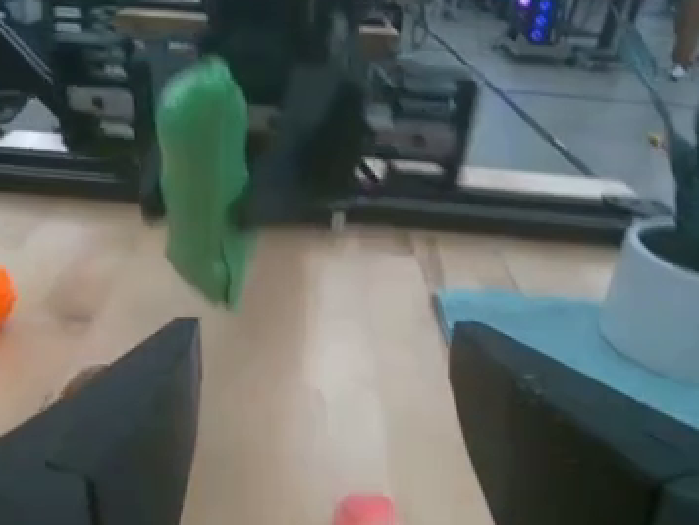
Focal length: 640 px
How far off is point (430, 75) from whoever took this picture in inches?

Its depth is about 11 in.

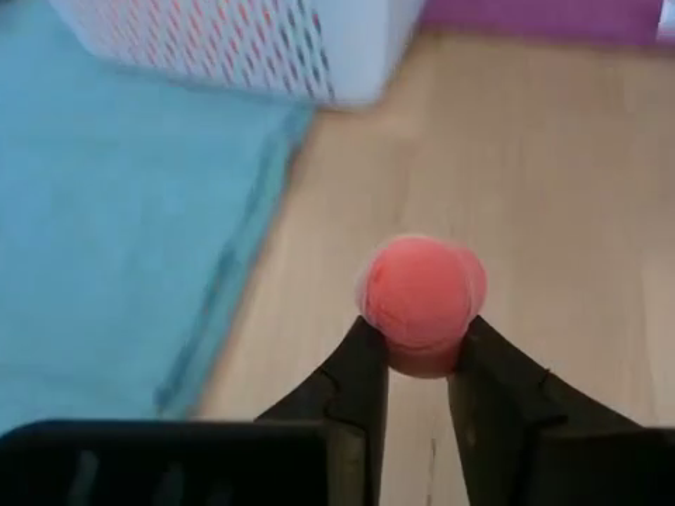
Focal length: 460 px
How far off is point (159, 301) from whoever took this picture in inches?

Its depth is about 7 in.

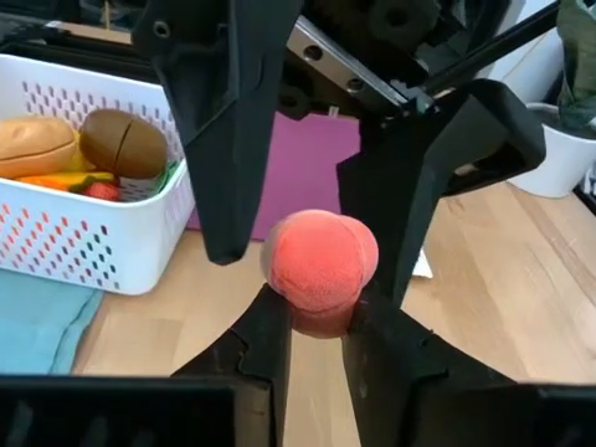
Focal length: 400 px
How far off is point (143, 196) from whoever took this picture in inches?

Its depth is about 12 in.

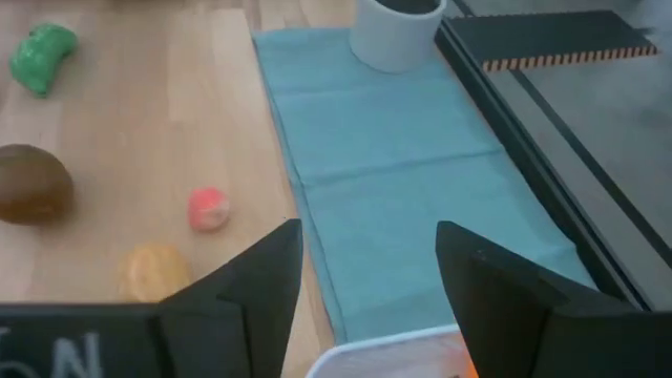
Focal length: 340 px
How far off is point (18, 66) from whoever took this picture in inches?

Its depth is about 12 in.

